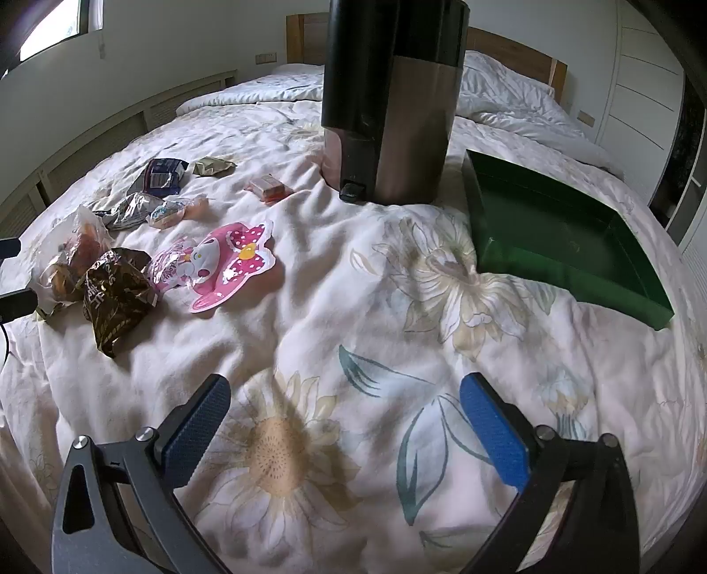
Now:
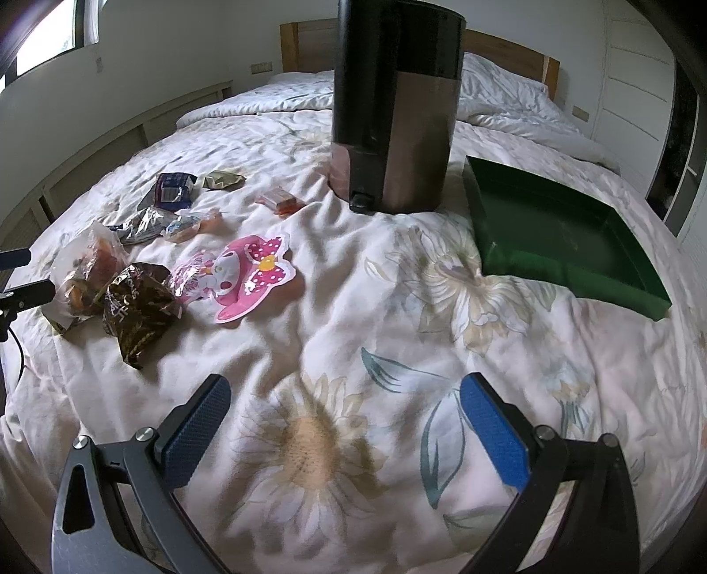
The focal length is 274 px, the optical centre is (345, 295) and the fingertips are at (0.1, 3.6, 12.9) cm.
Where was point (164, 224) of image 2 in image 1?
[149, 209]
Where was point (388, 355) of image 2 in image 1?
[368, 355]
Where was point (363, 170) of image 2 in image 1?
[355, 157]
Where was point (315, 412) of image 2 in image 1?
[285, 413]
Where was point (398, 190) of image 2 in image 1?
[392, 180]
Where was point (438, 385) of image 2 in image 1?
[421, 390]
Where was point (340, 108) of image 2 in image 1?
[331, 91]
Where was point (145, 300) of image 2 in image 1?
[121, 286]
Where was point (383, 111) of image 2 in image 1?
[378, 97]
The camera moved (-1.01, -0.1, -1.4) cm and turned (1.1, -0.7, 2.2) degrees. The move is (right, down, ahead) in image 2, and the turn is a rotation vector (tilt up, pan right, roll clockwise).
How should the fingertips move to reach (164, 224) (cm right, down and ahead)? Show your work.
Same point in image 1: (149, 209)
Lens distortion: too large to triangulate
Estimated depth ≈ 24.3 cm
Right of the camera ≈ -19.8 cm
Down from the camera ≈ -7.8 cm
Offset = (right, down, depth) - fingertips = (-19.8, -7.8, 24.3) - (0.1, 3.6, 12.9) = (-19.9, -11.4, 11.4) cm
Between the fingers? no
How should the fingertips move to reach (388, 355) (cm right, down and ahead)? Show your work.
Same point in image 1: (368, 355)
Lens distortion: small
Without the rotation = (368, 355) rotated by (-1.1, 0.7, -2.2) degrees = (374, 360)
Parallax in x = 374 - 388 = -14 px
Pixels from centre = 374 - 345 = 29 px
Depth = (focal length · move right - pixels from centre · move ahead) / parallax = (274 · (-1.01) - 29 · (-1.4)) / (-14) = (-276.74 - (-40.6)) / (-14) = -236.14 / (-14) = 16.9 cm
Right of the camera = (x - centre x) · depth / focal length = (388 - 345) · 16.9 / 274 = 2.7 cm
Down from the camera = (y - centre y) · depth / focal length = (355 - 295) · 16.9 / 274 = 3.7 cm
Offset = (right, down, depth) - fingertips = (2.7, 3.7, 16.9) - (0.1, 3.6, 12.9) = (2.6, 0.1, 4.0) cm
Between the fingers? no
